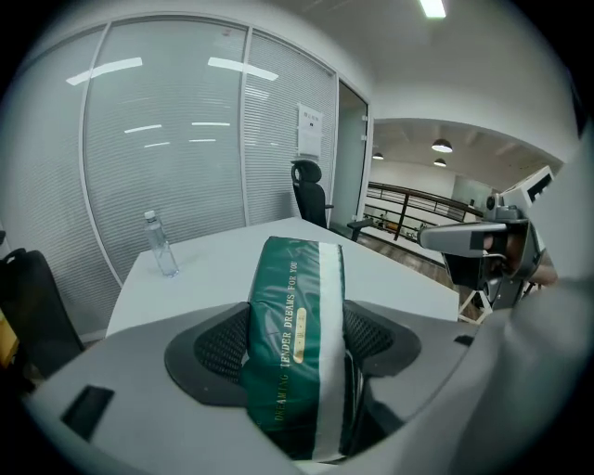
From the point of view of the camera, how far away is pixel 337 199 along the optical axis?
90.29 inches

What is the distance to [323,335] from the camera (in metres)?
0.071

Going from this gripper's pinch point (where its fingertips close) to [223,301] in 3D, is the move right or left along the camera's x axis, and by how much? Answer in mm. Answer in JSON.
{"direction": "left", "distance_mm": 205}

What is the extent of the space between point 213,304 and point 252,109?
3.959 ft

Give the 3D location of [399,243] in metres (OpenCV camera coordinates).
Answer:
(1.834, 0.130, 2.126)

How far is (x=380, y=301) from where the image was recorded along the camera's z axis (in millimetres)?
349

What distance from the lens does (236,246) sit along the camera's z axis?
0.613m

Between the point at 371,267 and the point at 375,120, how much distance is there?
8.580 feet

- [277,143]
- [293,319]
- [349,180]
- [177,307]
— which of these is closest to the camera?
[293,319]

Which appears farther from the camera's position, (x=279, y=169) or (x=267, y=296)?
(x=279, y=169)

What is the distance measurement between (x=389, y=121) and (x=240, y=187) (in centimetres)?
252.4

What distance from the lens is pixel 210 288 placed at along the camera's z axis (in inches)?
14.83

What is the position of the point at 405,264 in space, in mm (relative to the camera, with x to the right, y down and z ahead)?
(1559, 408, 1666)

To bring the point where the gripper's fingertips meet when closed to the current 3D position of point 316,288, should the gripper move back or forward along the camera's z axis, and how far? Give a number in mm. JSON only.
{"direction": "back", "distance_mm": 19}

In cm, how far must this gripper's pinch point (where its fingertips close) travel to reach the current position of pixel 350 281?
37.6

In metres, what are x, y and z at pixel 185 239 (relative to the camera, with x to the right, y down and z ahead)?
(-0.763, 0.026, 0.830)

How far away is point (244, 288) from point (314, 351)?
0.373 metres

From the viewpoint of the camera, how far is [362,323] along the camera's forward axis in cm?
6.5

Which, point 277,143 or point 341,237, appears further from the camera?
point 277,143

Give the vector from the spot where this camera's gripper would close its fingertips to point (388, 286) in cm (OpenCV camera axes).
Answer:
(30.2, 11.3, 29.1)

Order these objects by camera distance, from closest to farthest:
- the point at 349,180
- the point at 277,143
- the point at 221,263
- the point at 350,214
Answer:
the point at 221,263, the point at 277,143, the point at 349,180, the point at 350,214

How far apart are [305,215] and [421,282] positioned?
90.4cm

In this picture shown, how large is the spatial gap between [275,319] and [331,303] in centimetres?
3.7

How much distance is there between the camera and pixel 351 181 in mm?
2152

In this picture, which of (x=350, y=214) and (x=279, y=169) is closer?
(x=279, y=169)

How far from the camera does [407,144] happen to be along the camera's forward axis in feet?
9.111

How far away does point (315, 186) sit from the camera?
0.843 m
